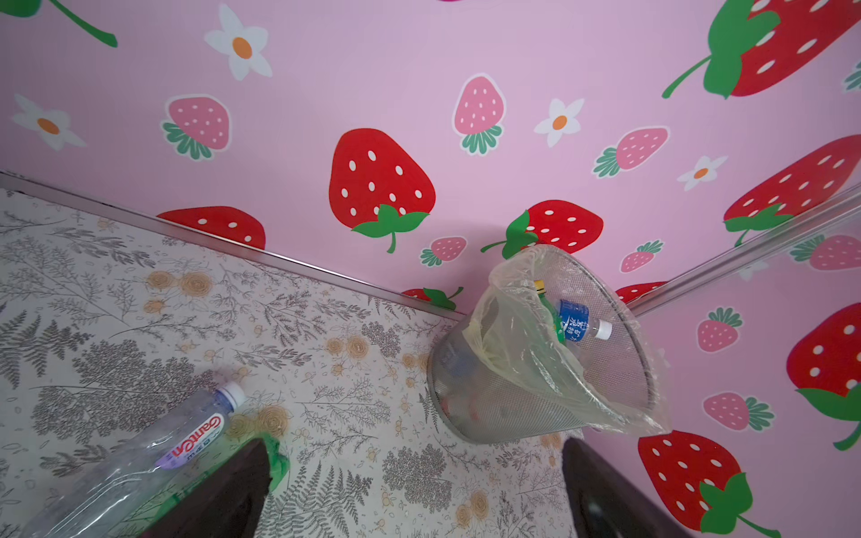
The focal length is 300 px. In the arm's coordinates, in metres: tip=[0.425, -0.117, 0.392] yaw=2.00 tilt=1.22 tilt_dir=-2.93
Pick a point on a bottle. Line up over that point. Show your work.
Bottle: pixel (136, 471)
Going straight down, the gripper lands at: (240, 529)
Error right in the picture ≈ -0.117 m
Error up in the picture ≈ 0.043 m
Picture right, in the arm's axes = (cos(yaw), sin(yaw)) = (cos(2.00), sin(2.00)) = (-0.416, 0.909)
Picture up, in the arm's axes = (-sin(yaw), cos(yaw)) = (-0.909, -0.416)
Move = error right × picture right + error up × picture up = -0.117 × (-0.416, 0.909) + 0.043 × (-0.909, -0.416) = (0.010, -0.124) m
Goal = tip + move = (0.425, -0.117) + (0.010, -0.124) = (0.435, -0.241) m
Distance to move = √(0.010² + (-0.124)²) = 0.124 m
Already lined up (within 0.02 m)? 0.124 ≥ 0.02, so no
